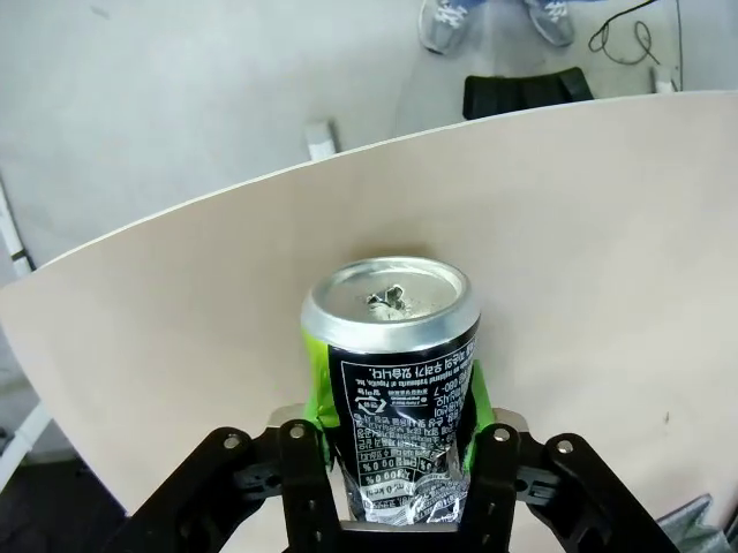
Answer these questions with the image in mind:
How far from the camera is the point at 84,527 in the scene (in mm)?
993

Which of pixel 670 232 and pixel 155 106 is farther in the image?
pixel 155 106

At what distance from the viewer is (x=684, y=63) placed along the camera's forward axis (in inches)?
34.69

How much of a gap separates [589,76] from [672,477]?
41.80 inches

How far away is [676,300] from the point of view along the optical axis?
154mm

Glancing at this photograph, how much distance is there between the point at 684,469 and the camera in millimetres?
209

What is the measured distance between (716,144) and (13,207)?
1515mm

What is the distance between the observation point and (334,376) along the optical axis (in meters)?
0.110

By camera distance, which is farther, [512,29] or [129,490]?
[512,29]

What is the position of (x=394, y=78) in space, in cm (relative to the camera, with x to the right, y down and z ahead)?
(6.2, -48.4, 91.2)

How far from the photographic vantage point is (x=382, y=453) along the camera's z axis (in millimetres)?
115

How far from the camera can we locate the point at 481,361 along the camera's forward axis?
0.160m

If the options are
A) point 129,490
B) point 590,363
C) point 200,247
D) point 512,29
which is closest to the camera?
point 200,247

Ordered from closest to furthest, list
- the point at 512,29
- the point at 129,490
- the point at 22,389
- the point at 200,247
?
the point at 200,247 < the point at 129,490 < the point at 512,29 < the point at 22,389

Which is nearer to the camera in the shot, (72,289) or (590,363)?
(72,289)

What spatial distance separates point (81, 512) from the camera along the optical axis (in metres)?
1.043

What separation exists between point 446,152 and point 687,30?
1380 mm

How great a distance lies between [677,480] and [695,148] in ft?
0.755

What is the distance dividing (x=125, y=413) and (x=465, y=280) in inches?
6.40

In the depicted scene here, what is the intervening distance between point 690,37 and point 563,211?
136.7cm

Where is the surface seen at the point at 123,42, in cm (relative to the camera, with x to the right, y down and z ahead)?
(-62.6, -61.6, 81.2)

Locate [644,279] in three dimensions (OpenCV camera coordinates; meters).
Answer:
(0.115, -0.001, 0.149)

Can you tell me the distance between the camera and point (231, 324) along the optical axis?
0.491 ft
